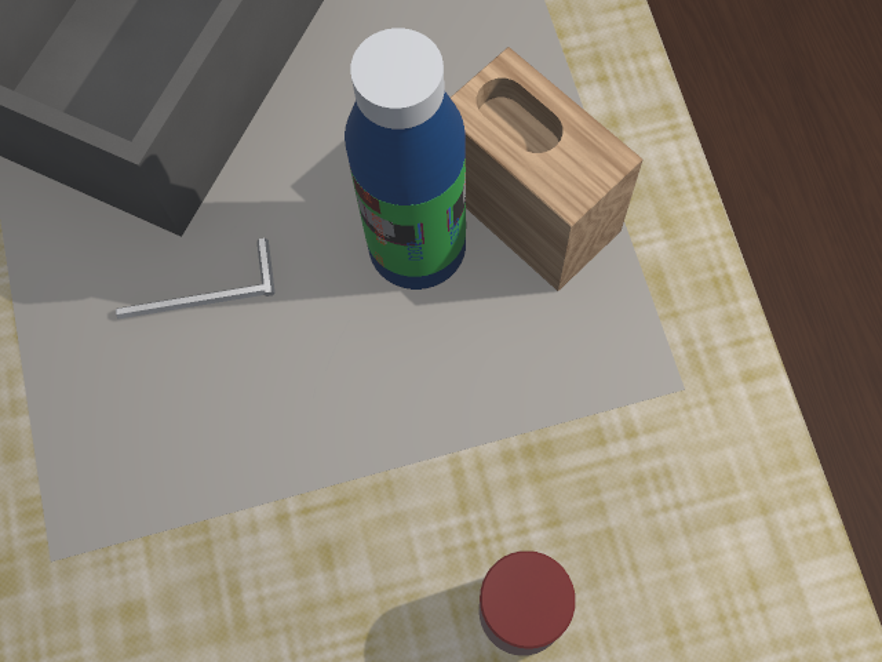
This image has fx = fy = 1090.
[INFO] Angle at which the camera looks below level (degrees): 70 deg
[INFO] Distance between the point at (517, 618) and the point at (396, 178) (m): 0.16 m
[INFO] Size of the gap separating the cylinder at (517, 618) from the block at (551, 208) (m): 0.12 m
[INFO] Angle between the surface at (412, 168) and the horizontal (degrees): 73 deg
